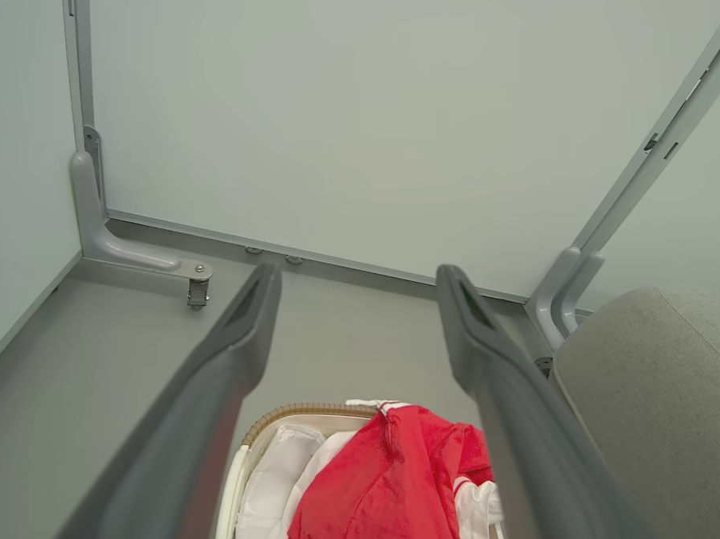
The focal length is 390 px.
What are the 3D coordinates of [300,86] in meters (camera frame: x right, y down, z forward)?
(-0.096, -0.299, 0.617)

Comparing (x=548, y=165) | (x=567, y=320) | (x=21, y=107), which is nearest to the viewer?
(x=21, y=107)

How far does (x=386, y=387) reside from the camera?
0.704 m

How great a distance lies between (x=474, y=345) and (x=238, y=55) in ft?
2.125

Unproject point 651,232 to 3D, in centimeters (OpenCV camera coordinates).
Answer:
(63.5, -8.2, 84.6)

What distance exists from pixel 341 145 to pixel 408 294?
15.92 inches

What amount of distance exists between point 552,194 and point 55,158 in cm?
84.0

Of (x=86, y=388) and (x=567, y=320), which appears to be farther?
(x=567, y=320)

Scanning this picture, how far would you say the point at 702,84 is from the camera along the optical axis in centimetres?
66.8

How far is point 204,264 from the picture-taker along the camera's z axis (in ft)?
2.289

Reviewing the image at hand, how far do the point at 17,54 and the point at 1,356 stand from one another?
42.1 cm

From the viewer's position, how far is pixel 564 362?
68.6cm

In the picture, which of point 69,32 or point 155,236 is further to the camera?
point 155,236

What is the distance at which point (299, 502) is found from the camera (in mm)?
458

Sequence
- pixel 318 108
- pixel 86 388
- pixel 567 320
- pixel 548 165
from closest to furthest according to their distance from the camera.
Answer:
pixel 86 388 → pixel 318 108 → pixel 548 165 → pixel 567 320

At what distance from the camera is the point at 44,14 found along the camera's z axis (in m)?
0.399

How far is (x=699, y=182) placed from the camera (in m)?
0.778

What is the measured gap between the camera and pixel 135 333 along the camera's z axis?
634 millimetres

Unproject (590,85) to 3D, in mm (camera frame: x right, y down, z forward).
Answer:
(393, -314, 650)

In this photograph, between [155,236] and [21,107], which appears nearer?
[21,107]

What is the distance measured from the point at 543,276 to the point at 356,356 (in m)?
0.479

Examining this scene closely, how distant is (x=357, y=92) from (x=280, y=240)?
1.069 feet

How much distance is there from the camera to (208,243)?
0.826 meters
